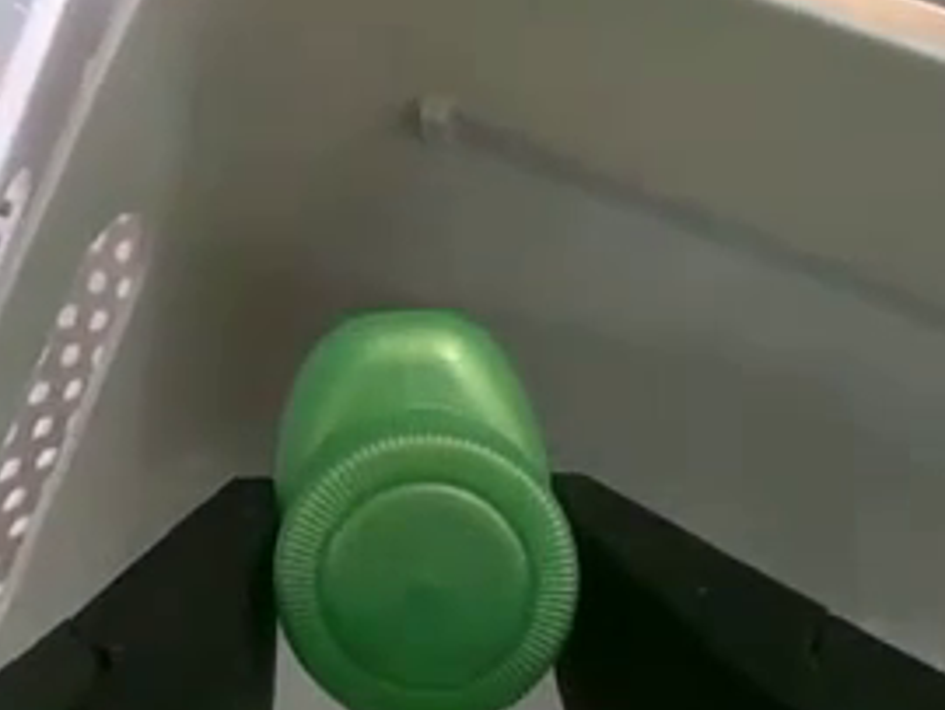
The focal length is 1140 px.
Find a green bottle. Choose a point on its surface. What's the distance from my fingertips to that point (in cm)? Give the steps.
Where the fingertips would meet: pixel (426, 514), depth ≈ 10.9 cm
Green bottle: pixel (421, 568), depth ≈ 8.8 cm
Forward = object depth − fingertip depth = 8.8 − 10.9 = -2.1 cm
Right of the fingertips ≈ -0.2 cm
Down from the fingertips ≈ 0.1 cm
Distance = √(forward² + right² + down²) = √((-2.1)² + (-0.2)² + 0.1²) = 2.1 cm
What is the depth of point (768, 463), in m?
0.174
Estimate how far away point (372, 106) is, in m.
0.171
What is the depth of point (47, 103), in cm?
10.6
